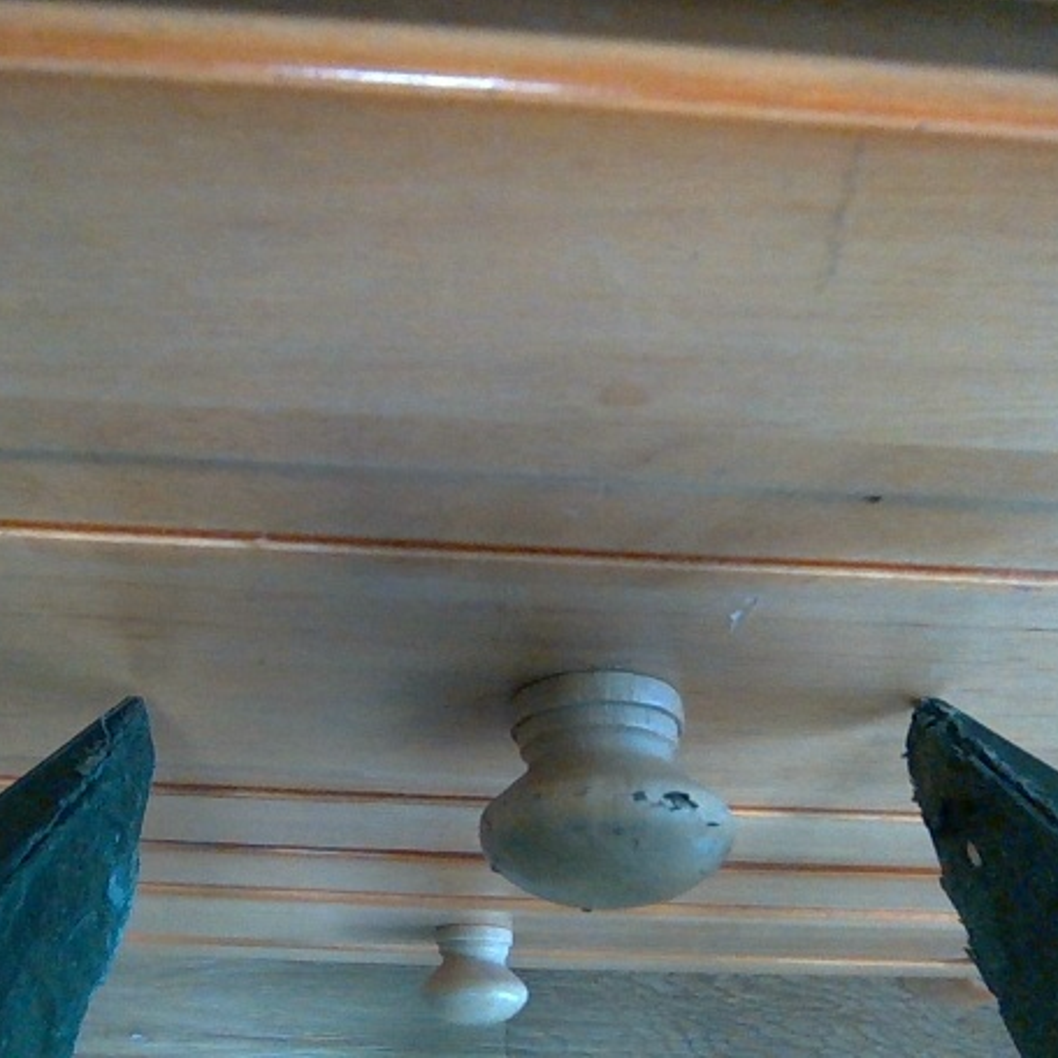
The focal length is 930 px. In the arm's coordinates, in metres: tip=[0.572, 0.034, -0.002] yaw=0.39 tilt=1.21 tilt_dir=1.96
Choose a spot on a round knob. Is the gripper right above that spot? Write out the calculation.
Round knob: pixel (472, 989)
Where the gripper would land: (512, 719)
Offset right in the picture ~ 0.003 m
Offset up in the picture ~ 0.003 m
Picture right, in the arm's axes = (cos(yaw), sin(yaw)) = (cos(0.39), sin(0.39)) = (0.925, 0.380)
Picture up, in the arm's axes = (-sin(yaw), cos(yaw)) = (-0.380, 0.925)
Move = offset right * picture right + offset up * picture up = 0.003 * (0.925, 0.380) + 0.003 * (-0.380, 0.925) = (0.002, 0.004) m
Goal = tip + move = (0.572, 0.034) + (0.002, 0.004) = (0.574, 0.038) m
Distance to move = sqrt(0.002**2 + 0.004**2) = 0.004 m
Lined up (within 0.02 m)? 0.004 < 0.02, so yes
